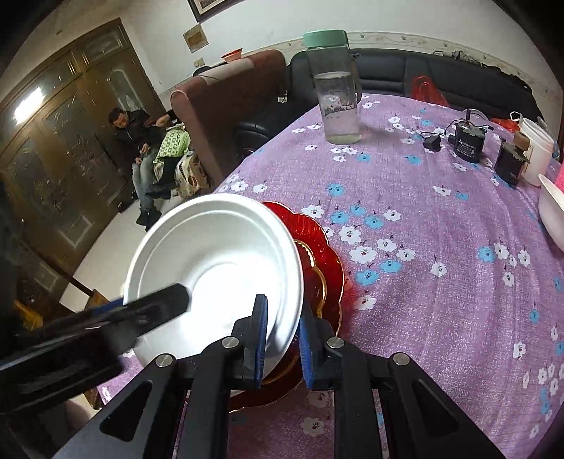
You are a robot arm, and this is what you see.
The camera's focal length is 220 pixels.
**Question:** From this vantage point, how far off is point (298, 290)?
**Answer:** Depth: 10.6 centimeters.

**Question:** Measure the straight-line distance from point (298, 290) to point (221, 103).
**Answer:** Close to 132.9 centimeters.

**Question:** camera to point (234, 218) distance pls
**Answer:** Looks like 14.8 centimeters.

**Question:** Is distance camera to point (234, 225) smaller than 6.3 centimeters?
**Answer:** No

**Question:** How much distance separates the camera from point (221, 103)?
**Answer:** Estimated at 106.0 centimeters.

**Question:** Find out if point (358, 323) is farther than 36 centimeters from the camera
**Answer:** No

